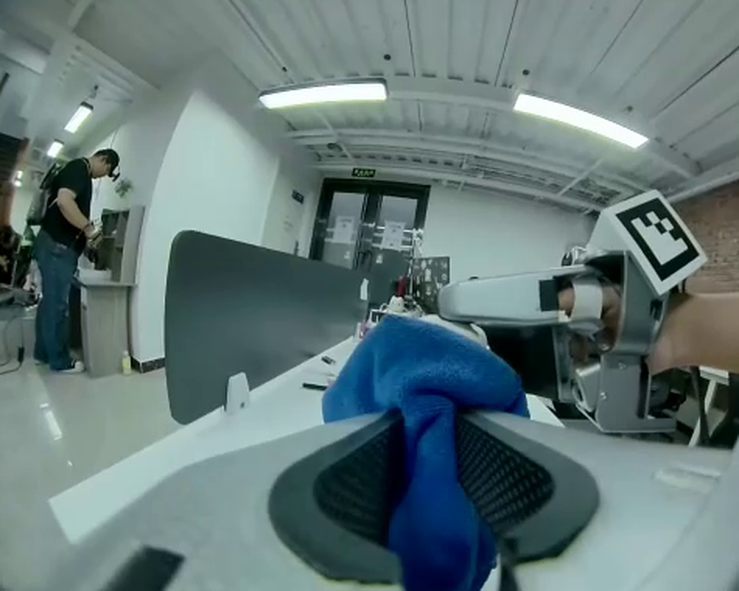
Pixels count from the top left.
Where in the image do you see a crumpled blue terry cloth, and how far from the camera (in meters)?
(436, 417), 0.08 metres
Depth to the surface at (419, 165), please. (in meters)
It's 3.26 metres away.
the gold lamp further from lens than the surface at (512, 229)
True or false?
I can't see the gold lamp here.
depth of the surface at (487, 467)
(in meters)
Around 0.07 metres.
